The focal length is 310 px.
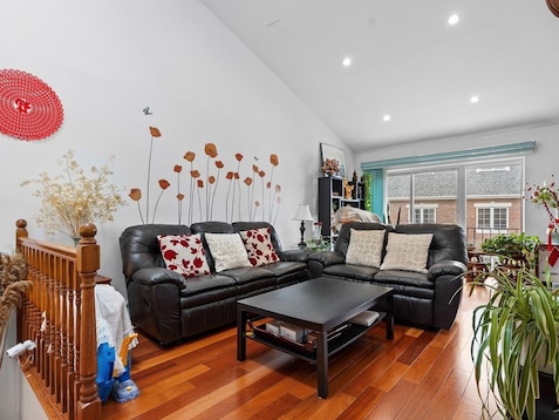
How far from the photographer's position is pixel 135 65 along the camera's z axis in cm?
312

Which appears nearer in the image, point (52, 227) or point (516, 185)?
point (52, 227)

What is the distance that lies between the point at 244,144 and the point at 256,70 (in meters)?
1.09

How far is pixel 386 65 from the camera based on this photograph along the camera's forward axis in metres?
3.99

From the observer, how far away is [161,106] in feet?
10.9

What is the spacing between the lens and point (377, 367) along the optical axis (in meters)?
2.10

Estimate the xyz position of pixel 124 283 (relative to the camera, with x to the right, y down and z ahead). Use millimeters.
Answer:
(-1528, 726, 3056)

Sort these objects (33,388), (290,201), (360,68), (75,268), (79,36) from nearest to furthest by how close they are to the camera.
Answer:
1. (75,268)
2. (33,388)
3. (79,36)
4. (360,68)
5. (290,201)

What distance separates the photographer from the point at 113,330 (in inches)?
82.8

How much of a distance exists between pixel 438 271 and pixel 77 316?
8.63 ft

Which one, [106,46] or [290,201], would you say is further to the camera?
[290,201]

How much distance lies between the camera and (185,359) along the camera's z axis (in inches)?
89.7

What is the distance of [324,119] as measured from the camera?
551 centimetres

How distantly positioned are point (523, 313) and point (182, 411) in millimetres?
1674

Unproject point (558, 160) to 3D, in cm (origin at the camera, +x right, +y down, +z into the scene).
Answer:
(401, -71, 440)

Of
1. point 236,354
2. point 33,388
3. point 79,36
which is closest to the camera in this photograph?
point 33,388

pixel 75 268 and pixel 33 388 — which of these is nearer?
pixel 75 268

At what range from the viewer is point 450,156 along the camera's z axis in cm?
524

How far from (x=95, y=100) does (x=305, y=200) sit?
10.8ft

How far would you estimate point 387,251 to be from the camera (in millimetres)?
3373

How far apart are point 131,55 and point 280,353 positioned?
3.11 meters

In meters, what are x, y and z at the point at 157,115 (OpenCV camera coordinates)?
(-1.29, -1.00, 3.30)

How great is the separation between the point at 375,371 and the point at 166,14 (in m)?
3.93
